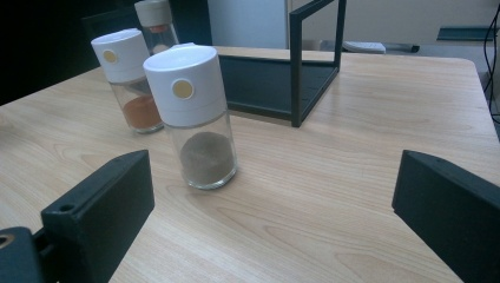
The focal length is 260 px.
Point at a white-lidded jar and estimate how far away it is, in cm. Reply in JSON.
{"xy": [183, 68], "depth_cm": 21.2}
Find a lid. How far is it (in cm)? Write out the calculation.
Position in the image: (120, 48)
Edge pixels: (100, 63), (146, 48)
Span in pixels = √((146 - 100)² + (63 - 48)²) = 48 px
Physical span ≈ 6.3 cm
Depth = focal length × physical span / span in pixels = 260 × 6.3 / 48 = 34.1 cm
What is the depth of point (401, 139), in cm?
33.6
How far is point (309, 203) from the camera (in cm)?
26.7
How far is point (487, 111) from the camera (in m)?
0.37
